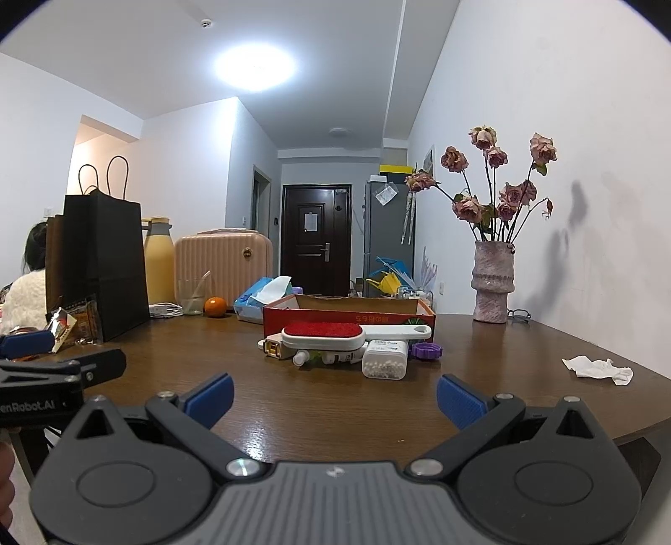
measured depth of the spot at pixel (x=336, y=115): 3.42 m.
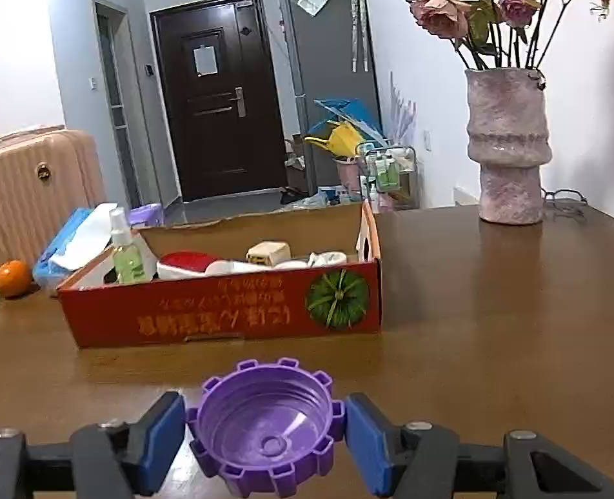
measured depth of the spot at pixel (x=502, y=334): 0.41 m.
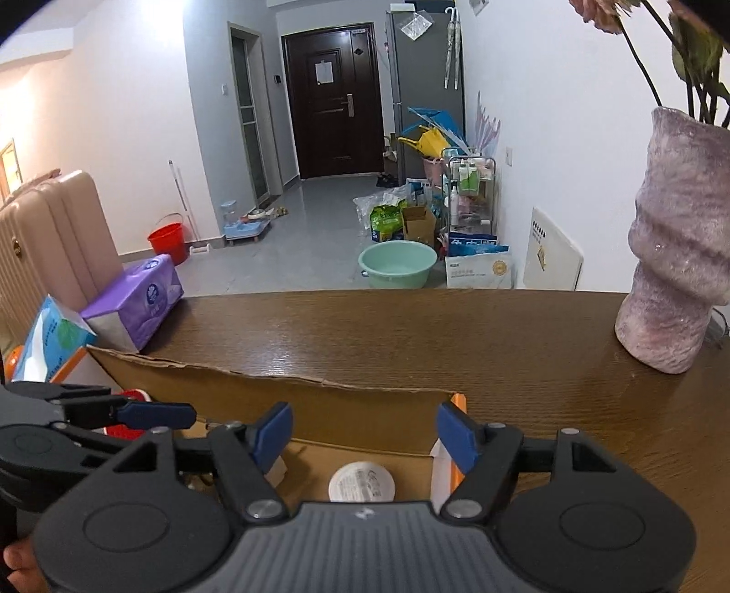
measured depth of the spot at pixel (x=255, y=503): 0.06 m.
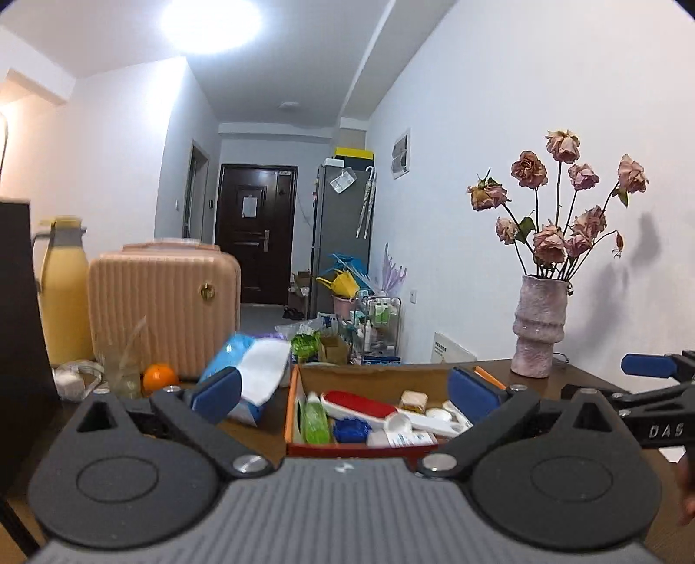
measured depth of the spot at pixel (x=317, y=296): 3.27 m.
